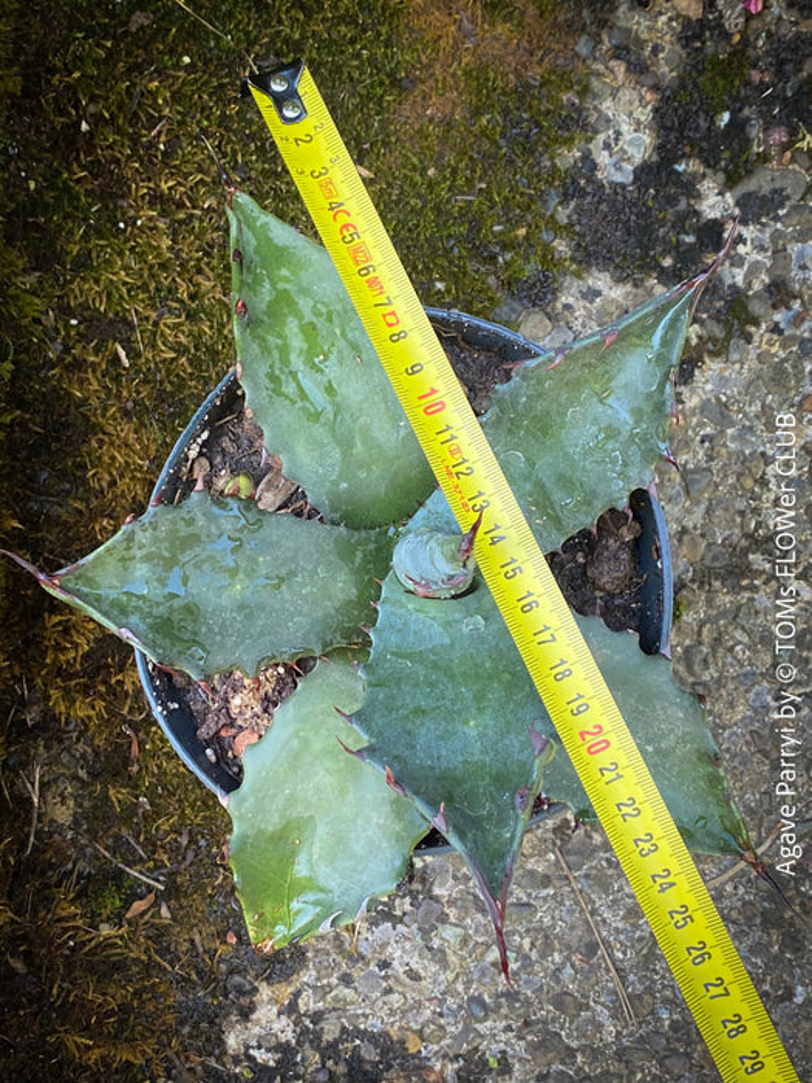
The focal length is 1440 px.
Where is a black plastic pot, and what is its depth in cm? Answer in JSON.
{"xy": [229, 406], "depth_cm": 40.5}
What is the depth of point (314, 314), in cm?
34.4
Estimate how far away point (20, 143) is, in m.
0.442
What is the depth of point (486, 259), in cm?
44.9
